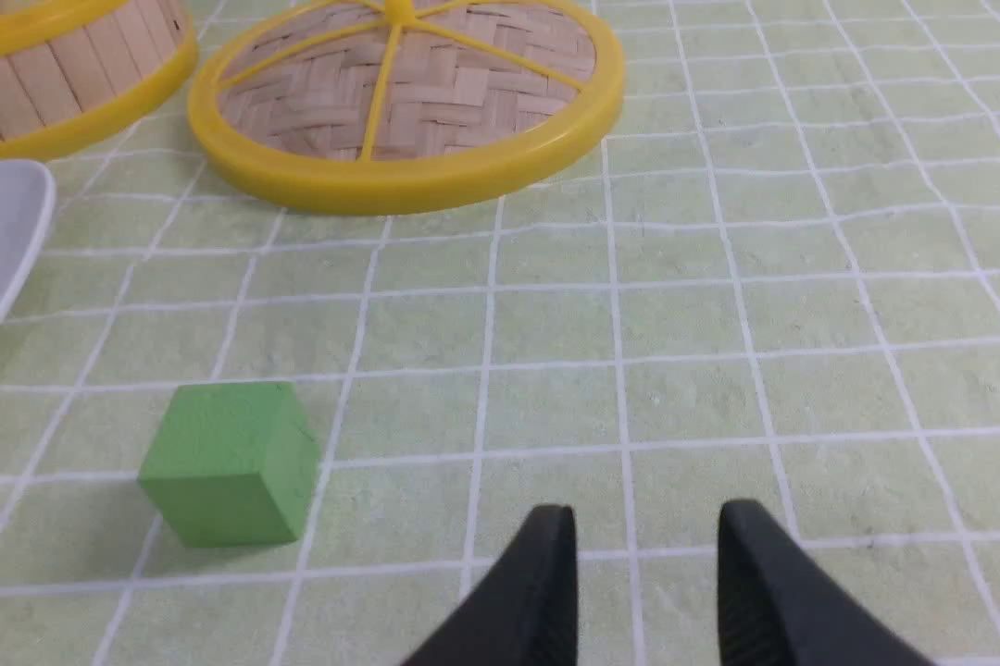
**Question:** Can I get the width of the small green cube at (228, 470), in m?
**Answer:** About 0.050 meters.

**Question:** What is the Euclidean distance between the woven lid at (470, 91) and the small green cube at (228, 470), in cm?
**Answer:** About 23.4 centimeters.

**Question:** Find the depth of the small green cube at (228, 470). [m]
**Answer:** About 0.230 meters.

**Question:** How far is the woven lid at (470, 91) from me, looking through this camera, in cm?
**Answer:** About 40.1 centimeters.

